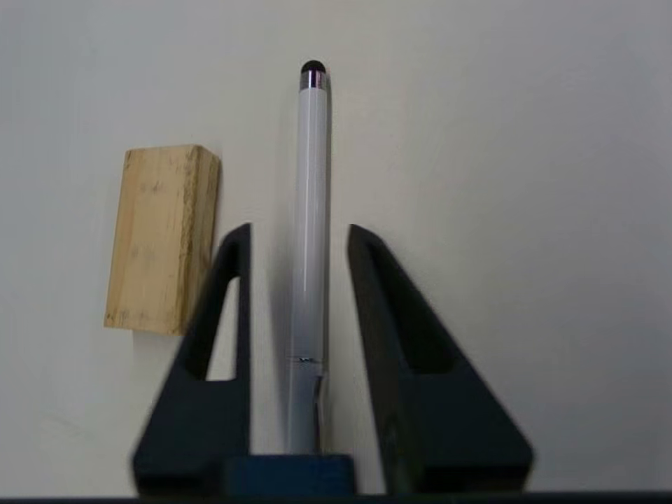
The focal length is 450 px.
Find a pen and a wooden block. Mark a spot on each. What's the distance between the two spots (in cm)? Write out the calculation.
Pen: pixel (310, 211), depth ≈ 13.4 cm
Wooden block: pixel (164, 239), depth ≈ 13.8 cm
Difference across the image ≈ 4.5 cm
Depth difference = 13.8 - 13.4 = 0.4 cm
Total distance = sqrt(difference across the image^2 + depth difference^2) = sqrt(4.5^2 + 0.4^2) = 4.5 cm
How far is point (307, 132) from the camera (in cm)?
13.8
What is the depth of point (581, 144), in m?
0.12
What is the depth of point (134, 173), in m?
0.15
